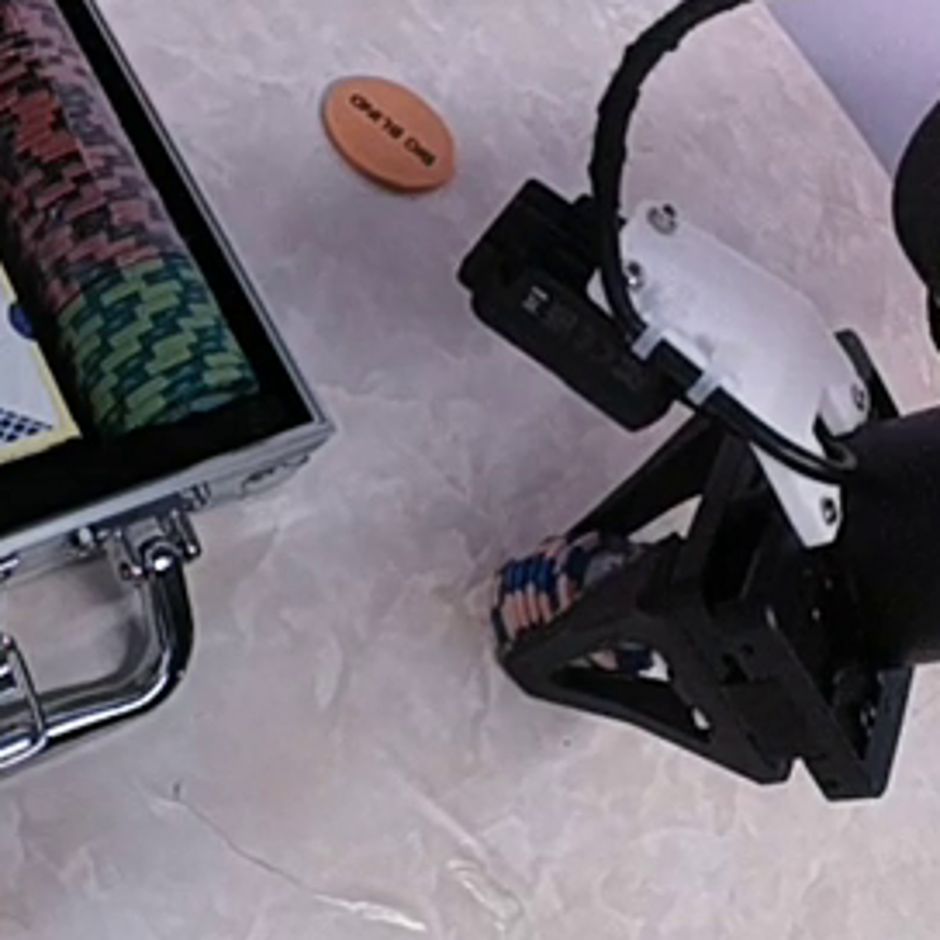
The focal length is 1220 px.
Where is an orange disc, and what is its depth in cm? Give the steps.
Position in the image: (388, 133)
Edges: (327, 97), (451, 171)
Size in the image = sqrt((451 - 327)^2 + (171 - 97)^2) = 144 px
Actual size ≈ 4.9 cm
Depth = focal length * actual size / size in the image = 1220 * 4.9 / 144 = 41.5 cm
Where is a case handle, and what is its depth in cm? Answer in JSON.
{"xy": [5, 720], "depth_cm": 24.9}
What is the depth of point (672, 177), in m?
0.461
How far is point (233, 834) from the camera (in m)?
0.277
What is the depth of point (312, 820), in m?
0.287
